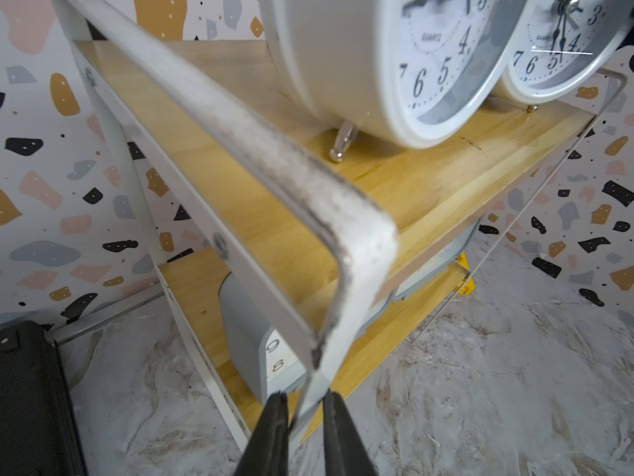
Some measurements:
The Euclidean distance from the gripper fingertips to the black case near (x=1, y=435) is 13 inches.
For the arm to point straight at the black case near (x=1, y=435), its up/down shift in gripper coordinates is 6 inches down.
